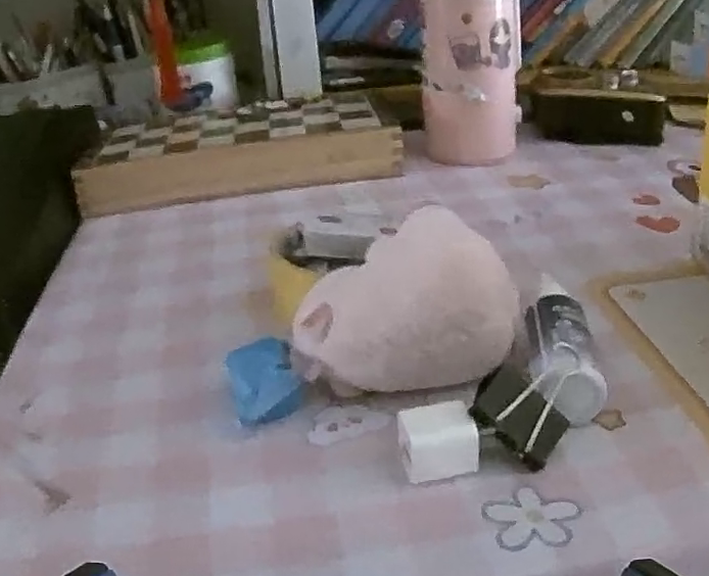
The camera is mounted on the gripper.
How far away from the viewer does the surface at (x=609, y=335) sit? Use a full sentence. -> Seen from the camera, the surface at (x=609, y=335) lies at a depth of 422mm.
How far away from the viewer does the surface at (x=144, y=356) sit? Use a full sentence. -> Seen from the camera, the surface at (x=144, y=356) lies at a depth of 440mm.
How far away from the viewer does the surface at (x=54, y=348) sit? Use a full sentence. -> Seen from the camera, the surface at (x=54, y=348) lies at a depth of 460mm.
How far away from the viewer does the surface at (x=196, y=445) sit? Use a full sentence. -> Seen from the camera, the surface at (x=196, y=445) lies at a depth of 362mm.
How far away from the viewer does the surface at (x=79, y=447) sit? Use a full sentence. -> Seen from the camera, the surface at (x=79, y=447) lies at a depth of 367mm.
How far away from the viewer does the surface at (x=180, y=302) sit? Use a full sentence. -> Seen from the camera, the surface at (x=180, y=302) lies at a depth of 497mm.
